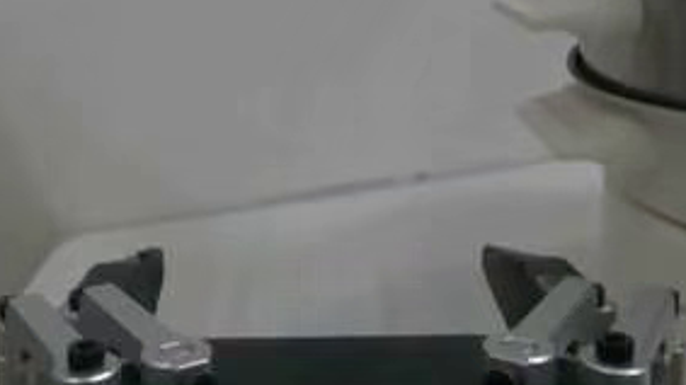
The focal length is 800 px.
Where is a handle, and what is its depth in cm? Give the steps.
Position in the image: (585, 131)
Endpoints: (573, 158), (605, 104)
Size in pixels = sqrt((605 - 573)^2 + (158 - 104)^2) = 63 px
Real size: about 2.8 cm
Depth = focal length * real size / size in pixels = 800 * 2.8 / 63 = 35.6 cm
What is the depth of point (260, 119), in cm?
71.4
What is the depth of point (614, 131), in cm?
34.4
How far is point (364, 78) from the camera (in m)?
0.702
